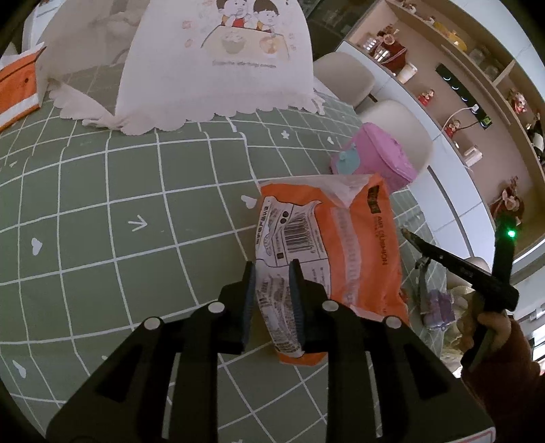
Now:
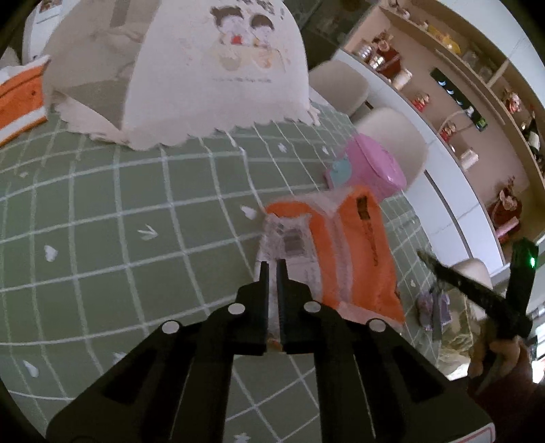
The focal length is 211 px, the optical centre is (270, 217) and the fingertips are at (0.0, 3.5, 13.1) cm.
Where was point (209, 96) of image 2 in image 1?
[209, 80]
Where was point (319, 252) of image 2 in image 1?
[326, 248]
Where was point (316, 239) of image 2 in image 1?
[323, 231]
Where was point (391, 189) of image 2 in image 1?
[401, 181]
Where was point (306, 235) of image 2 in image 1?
[312, 227]
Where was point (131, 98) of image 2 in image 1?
[126, 82]
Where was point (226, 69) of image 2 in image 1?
[228, 52]
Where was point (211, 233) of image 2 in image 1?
[206, 223]
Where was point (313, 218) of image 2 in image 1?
[319, 206]
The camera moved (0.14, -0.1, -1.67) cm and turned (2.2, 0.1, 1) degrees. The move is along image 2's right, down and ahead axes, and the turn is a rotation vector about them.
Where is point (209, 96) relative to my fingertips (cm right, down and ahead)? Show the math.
Match in image 1: (209, 80)
Lens distortion: too large to triangulate
Estimated depth ≈ 23.1 cm
Right of the camera ≈ -7.9 cm
Down from the camera ≈ -15.5 cm
Offset = (right, down, depth) − fingertips = (-7.9, -15.5, 23.1) − (0.0, 3.5, 13.1) = (-7.9, -19.0, 10.0) cm
Between the fingers? no
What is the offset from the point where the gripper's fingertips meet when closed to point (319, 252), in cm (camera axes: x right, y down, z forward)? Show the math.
Match in image 1: (326, 248)
Lens distortion: small
With the camera's turn undone = (326, 248) rotated by (-2.2, -0.1, -1) degrees = (327, 255)
Disparity in x = 327 − 319 = 8 px, too small to triangulate
Estimated depth ≈ 17.1 cm
Right of the camera ≈ 4.1 cm
Down from the camera ≈ 3.0 cm
Offset = (right, down, depth) − fingertips = (4.1, 3.0, 17.1) − (0.0, 3.5, 13.1) = (4.1, -0.5, 4.0) cm
Between the fingers? no
